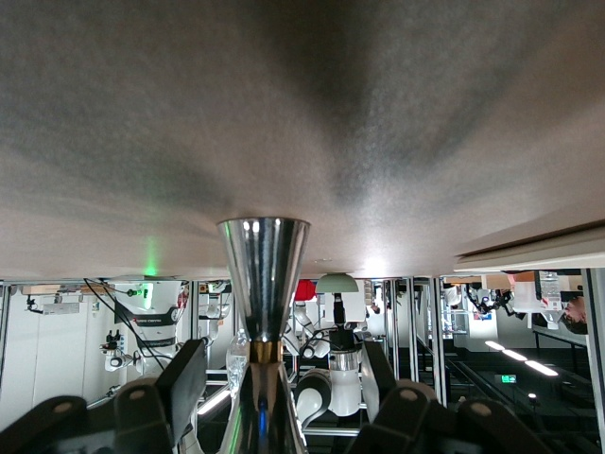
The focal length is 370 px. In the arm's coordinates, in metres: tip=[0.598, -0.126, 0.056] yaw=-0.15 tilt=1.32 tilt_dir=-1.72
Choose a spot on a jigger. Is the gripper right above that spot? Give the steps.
Jigger: pixel (262, 274)
Going straight down, the gripper lands at: (279, 252)
Error right in the picture ≈ -0.004 m
Error up in the picture ≈ 0.028 m, after correcting for the viewing angle (in raw pixels, the point is below the landing spot)
Picture right, in the arm's axes = (cos(yaw), sin(yaw)) = (cos(-0.15), sin(-0.15)) = (0.989, -0.149)
Picture up, in the arm's axes = (-sin(yaw), cos(yaw)) = (0.149, 0.989)
Move = error right × picture right + error up × picture up = -0.004 × (0.989, -0.149) + 0.028 × (0.149, 0.989) = (0.000, 0.028) m
Target = tip + move = (0.598, -0.126) + (0.000, 0.028) = (0.598, -0.098) m
Distance to move = √(0.000² + 0.028²) = 0.028 m
Lined up (within 0.02 m)? 0.028 ≥ 0.02, so no
